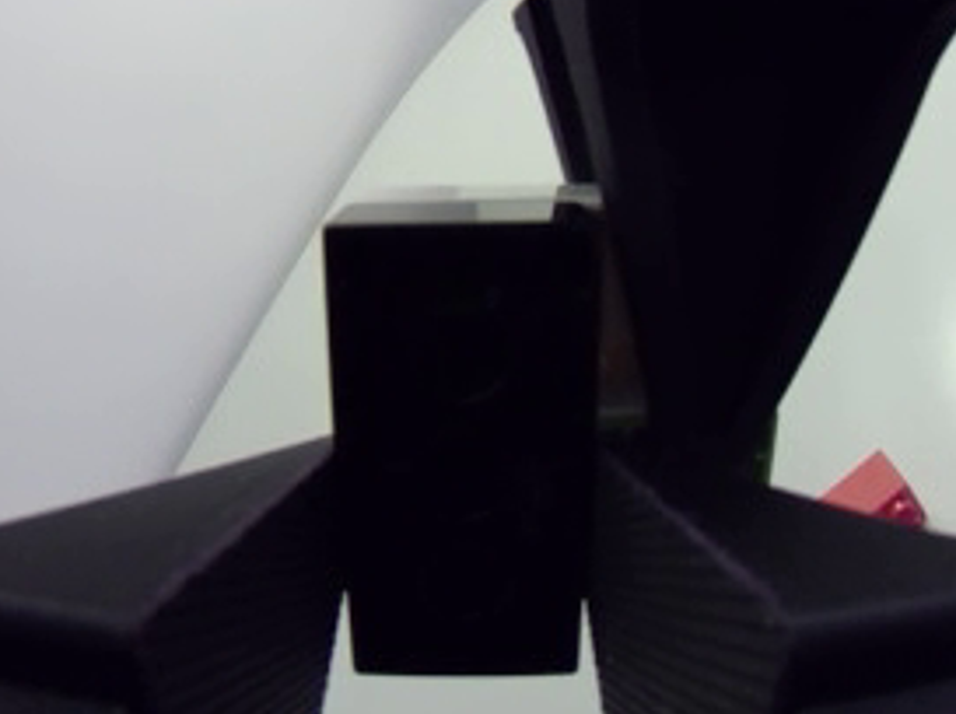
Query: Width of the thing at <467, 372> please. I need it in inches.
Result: About 1.2 inches, judging by the image.
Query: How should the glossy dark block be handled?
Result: Grip its sides gently but firmly
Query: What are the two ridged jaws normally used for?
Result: Gripping objects
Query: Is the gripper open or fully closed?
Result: Partly open, around a dark block
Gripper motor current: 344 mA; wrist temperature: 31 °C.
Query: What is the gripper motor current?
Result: The gripper motor current is 344 mA.
